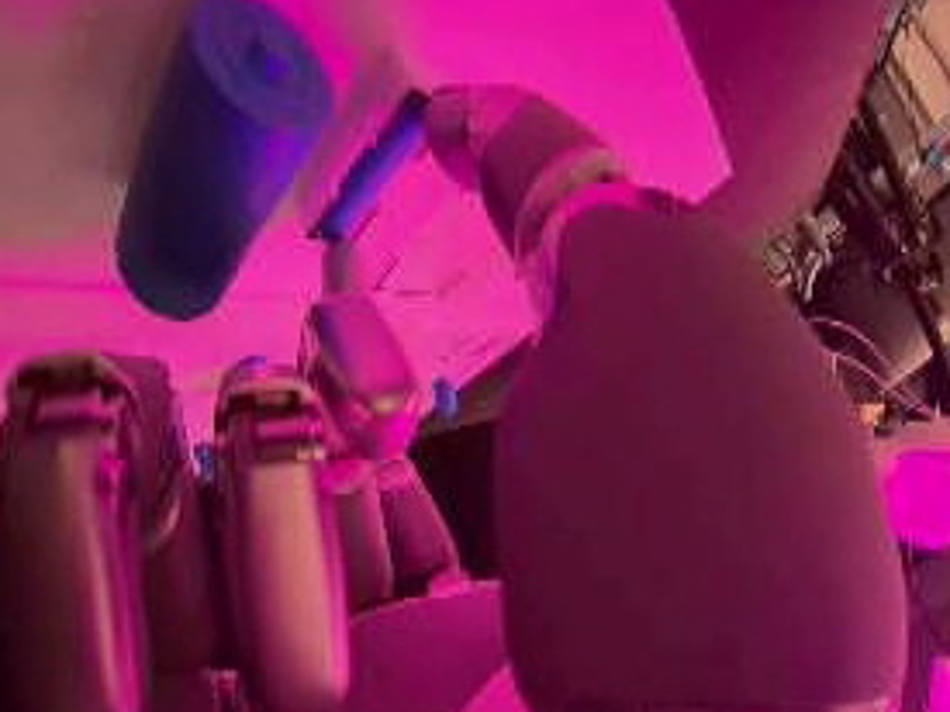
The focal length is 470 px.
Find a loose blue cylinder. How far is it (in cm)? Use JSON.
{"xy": [226, 150], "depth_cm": 7.8}
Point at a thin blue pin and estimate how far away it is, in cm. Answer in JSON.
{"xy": [371, 164], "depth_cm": 12.8}
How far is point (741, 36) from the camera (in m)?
0.178
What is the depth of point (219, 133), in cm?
7.5
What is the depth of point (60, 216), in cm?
9.6
